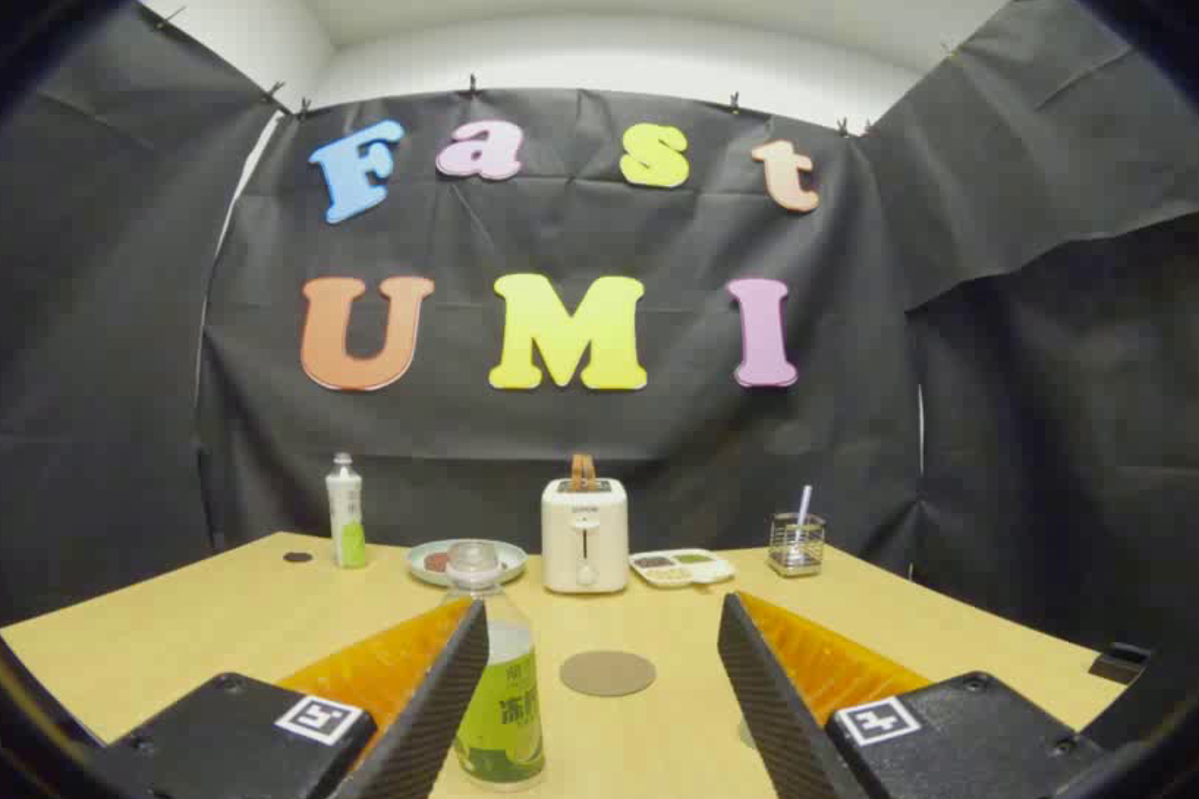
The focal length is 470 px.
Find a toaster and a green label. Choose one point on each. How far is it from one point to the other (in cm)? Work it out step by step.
Toaster: at (582, 500), depth ≈ 62.8 cm
Green label: at (499, 735), depth ≈ 18.5 cm
Gap across the image ≈ 6.4 cm
Depth gap = 62.8 − 18.5 = 44.3 cm
Straight-line distance = √(gap across the image² + depth gap²) = √(6.4² + 44.3²) = 44.8 cm
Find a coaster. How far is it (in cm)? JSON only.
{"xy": [603, 673], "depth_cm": 38.7}
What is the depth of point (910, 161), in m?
0.903
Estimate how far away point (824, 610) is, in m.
0.517
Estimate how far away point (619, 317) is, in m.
1.005
